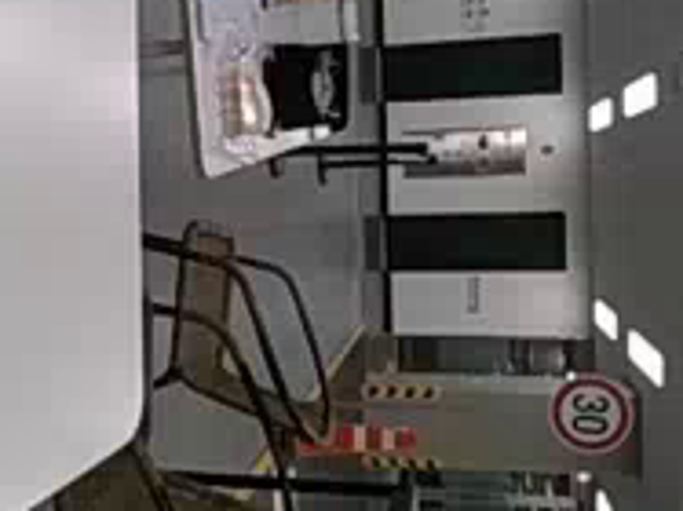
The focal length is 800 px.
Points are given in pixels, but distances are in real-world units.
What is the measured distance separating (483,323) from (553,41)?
3262mm

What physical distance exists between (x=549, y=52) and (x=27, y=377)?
900.3cm

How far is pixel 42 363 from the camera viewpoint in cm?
51.5

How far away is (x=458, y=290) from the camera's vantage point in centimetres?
946.4

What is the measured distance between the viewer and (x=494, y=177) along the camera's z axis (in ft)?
30.058

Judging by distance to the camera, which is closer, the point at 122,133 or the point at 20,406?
the point at 20,406

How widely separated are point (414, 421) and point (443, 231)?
2.397m

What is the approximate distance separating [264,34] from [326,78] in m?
0.163

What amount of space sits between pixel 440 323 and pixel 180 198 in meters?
6.580

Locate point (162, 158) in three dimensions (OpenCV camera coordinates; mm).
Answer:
(-708, -382, 3054)

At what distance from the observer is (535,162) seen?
9091mm

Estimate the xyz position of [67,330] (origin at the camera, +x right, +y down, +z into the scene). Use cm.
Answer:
(-19.6, 5.3, 55.1)

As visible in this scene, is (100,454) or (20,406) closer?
(20,406)

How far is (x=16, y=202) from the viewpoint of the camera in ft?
1.577

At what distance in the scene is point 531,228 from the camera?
364.30 inches

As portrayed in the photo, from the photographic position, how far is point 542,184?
914.2 cm

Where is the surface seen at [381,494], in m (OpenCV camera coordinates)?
(0.094, 0.605, 2.080)

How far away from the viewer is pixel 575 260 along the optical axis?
929.6 centimetres

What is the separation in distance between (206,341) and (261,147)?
597mm

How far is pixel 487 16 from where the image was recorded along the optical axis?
8824 millimetres
